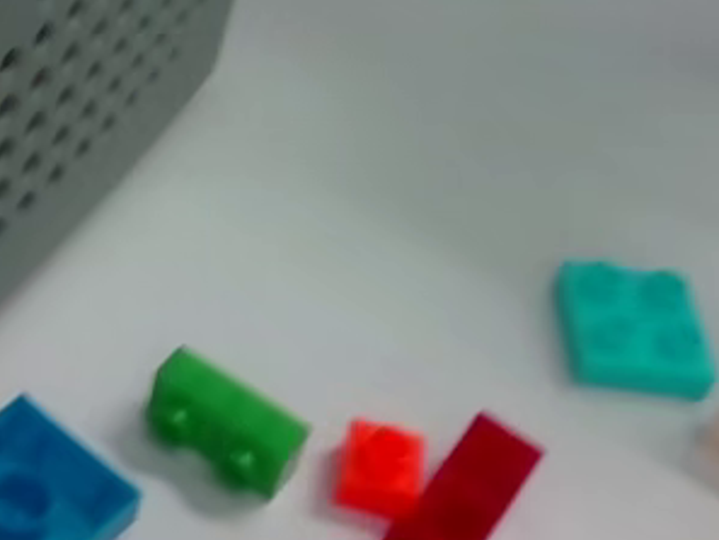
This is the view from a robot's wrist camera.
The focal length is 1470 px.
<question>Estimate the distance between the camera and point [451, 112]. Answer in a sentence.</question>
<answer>The camera's distance to point [451, 112] comes out to 40.3 cm.</answer>
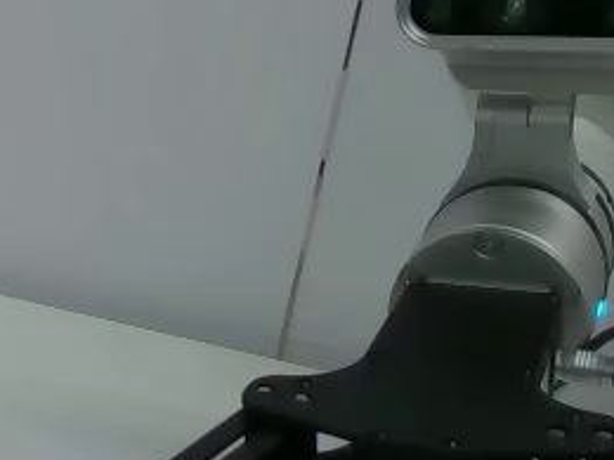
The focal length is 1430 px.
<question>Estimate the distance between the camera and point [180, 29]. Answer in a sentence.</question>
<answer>The camera's distance to point [180, 29] comes out to 83.2 cm.</answer>
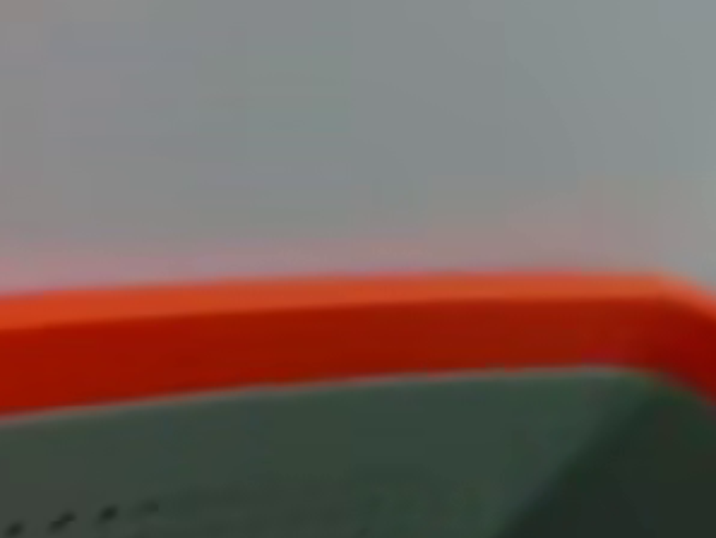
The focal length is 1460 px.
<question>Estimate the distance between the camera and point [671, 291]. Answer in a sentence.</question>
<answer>The camera's distance to point [671, 291] comes out to 37.1 cm.</answer>
